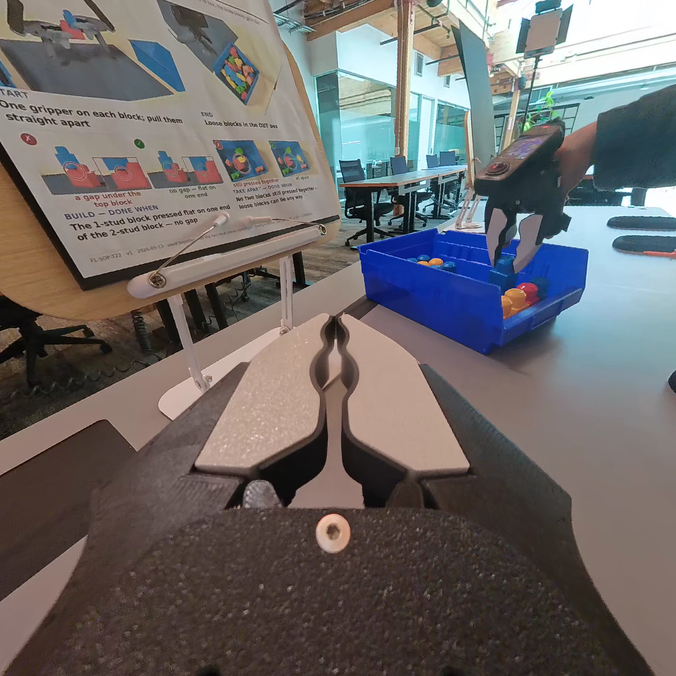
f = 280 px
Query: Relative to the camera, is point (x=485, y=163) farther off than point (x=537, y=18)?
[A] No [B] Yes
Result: A
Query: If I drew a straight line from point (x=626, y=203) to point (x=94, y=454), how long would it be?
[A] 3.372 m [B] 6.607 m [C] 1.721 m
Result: A
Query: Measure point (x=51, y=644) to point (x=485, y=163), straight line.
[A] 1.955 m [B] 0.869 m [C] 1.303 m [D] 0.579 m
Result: C
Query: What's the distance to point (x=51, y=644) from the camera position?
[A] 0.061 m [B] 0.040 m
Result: B
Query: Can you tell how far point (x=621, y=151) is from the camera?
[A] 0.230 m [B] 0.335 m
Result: B
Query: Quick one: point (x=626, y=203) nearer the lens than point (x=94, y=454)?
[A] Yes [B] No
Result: B
